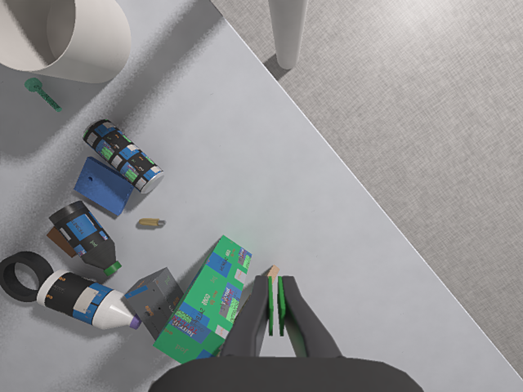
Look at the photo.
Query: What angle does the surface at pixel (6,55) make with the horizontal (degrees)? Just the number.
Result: 89
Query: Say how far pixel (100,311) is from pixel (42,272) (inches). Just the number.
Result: 6.2
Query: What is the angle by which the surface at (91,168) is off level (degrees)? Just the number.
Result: 0
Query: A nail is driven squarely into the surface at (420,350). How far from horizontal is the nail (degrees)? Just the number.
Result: 90
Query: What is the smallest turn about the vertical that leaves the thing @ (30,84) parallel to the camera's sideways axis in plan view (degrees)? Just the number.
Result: 46
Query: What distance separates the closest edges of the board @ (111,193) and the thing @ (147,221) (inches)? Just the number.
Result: 1.5
